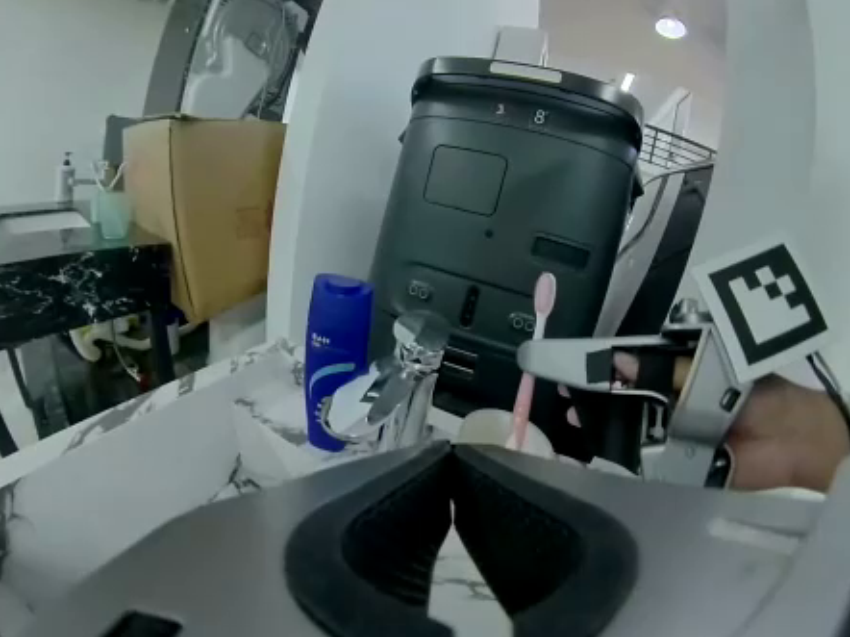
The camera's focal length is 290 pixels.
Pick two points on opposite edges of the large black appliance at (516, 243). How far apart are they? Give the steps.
Real span ≈ 50.2 cm
Opposite edges: (385, 214), (612, 265)
Apparent span = √((612 − 385)² + (265 − 214)²) = 233 px
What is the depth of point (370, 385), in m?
0.193
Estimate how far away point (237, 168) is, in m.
0.544
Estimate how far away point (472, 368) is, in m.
0.626
